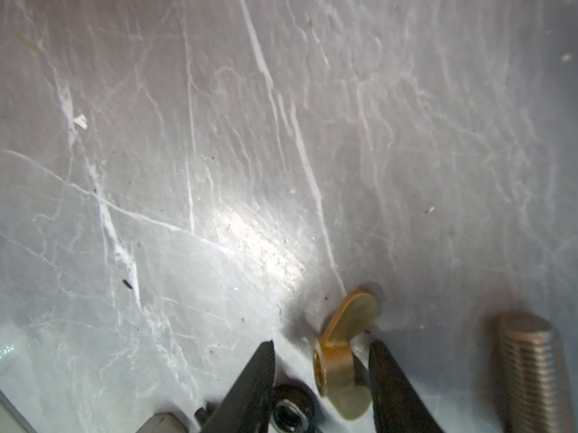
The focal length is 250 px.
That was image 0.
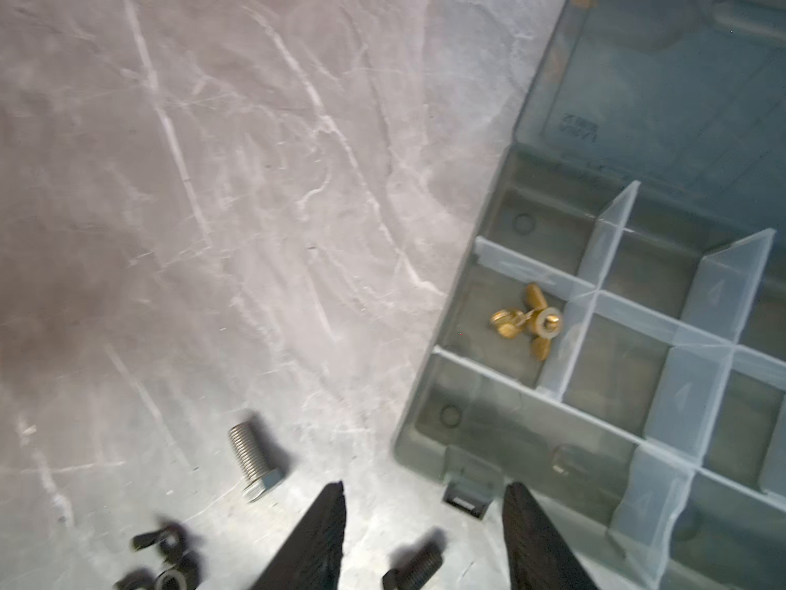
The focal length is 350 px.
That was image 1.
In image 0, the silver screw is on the right.
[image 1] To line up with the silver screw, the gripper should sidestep left.
